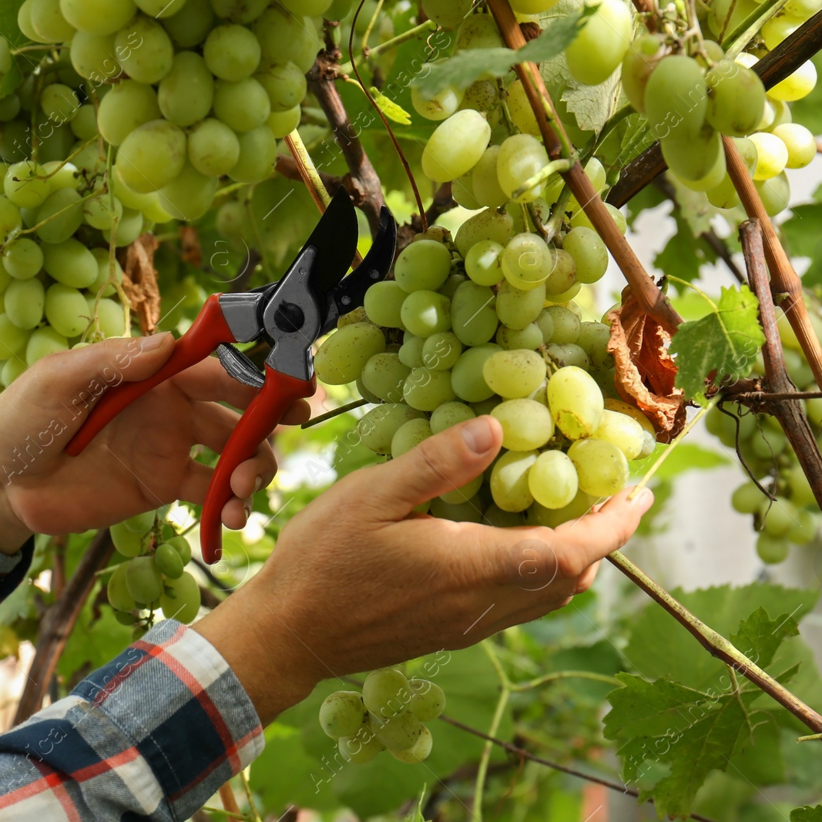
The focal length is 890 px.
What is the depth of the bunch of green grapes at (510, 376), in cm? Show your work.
Opposite edges: (316, 364), (609, 364)
True size ≈ 14.6 cm
Apparent size = 609 - 316 = 293 px
Distance = focal length × true size / apparent size = 890 × 14.6 / 293 = 44.3 cm
